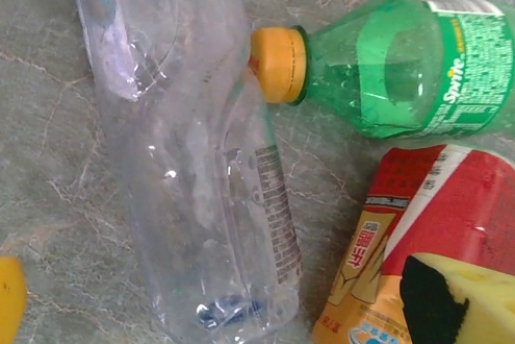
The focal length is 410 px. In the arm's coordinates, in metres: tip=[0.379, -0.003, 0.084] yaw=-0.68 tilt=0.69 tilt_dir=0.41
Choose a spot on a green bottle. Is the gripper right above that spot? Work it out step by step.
Green bottle: pixel (406, 66)
Going straight down, the gripper lands at: (177, 258)
Offset right in the image ≈ 0.087 m
Offset up in the image ≈ 0.063 m
Image right, in the arm's axes = (cos(yaw), sin(yaw)) = (cos(-0.68), sin(-0.68)) = (0.778, -0.629)
Image up, in the arm's axes = (-sin(yaw), cos(yaw)) = (0.629, 0.778)
Move = offset right × image right + offset up × image up = 0.087 × (0.778, -0.629) + 0.063 × (0.629, 0.778) = (0.107, -0.006) m
Goal = tip + move = (0.379, -0.003) + (0.107, -0.006) = (0.486, -0.009) m
Length of the move = √(0.107² + (-0.006)²) = 0.107 m
Lined up (within 0.02 m)? 0.107 ≥ 0.02, so no
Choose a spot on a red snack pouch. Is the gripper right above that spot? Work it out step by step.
Red snack pouch: pixel (438, 229)
Going straight down, the gripper lands at: (177, 258)
Offset right in the image ≈ 0.094 m
Offset up in the image ≈ 0.004 m
Image right, in the arm's axes = (cos(yaw), sin(yaw)) = (cos(-0.68), sin(-0.68)) = (0.778, -0.629)
Image up, in the arm's axes = (-sin(yaw), cos(yaw)) = (0.629, 0.778)
Move = offset right × image right + offset up × image up = 0.094 × (0.778, -0.629) + 0.004 × (0.629, 0.778) = (0.076, -0.056) m
Goal = tip + move = (0.379, -0.003) + (0.076, -0.056) = (0.455, -0.059) m
Length of the move = √(0.076² + (-0.056)²) = 0.094 m
Lined up (within 0.02 m)? 0.094 ≥ 0.02, so no
